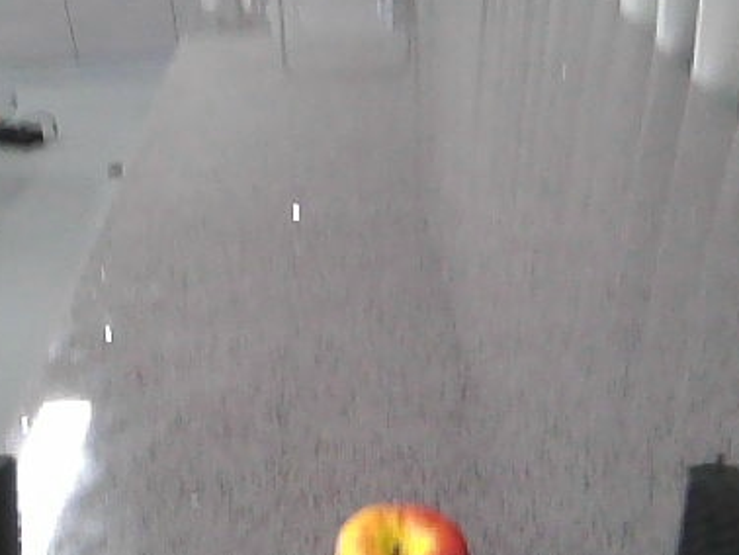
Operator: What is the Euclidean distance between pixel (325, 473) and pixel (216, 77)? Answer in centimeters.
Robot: about 81.3 cm
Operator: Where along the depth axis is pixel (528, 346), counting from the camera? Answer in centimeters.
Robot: about 69.7 cm
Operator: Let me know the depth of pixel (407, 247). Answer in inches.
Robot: about 33.0 in
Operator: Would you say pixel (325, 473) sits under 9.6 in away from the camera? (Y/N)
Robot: N
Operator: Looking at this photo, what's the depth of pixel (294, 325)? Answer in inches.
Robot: about 29.0 in
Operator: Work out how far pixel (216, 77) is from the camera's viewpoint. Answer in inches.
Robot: about 50.4 in
